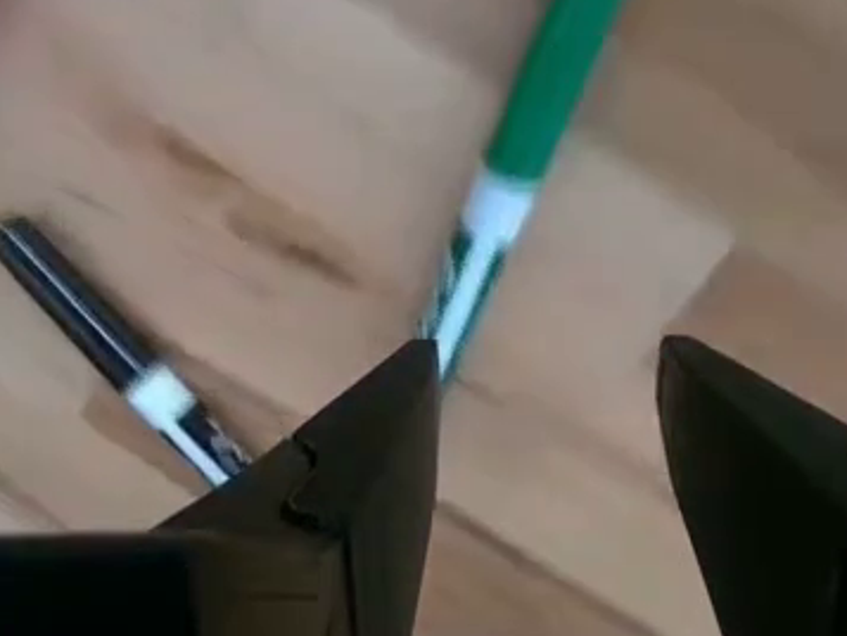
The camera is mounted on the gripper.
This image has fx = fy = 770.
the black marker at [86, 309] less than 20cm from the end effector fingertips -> Yes.
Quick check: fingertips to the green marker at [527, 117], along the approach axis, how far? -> ~35mm.
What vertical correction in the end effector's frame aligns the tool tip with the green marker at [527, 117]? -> Up by 28mm.
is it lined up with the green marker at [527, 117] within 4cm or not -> Yes.
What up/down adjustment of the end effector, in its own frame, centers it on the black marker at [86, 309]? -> Down by 23mm.
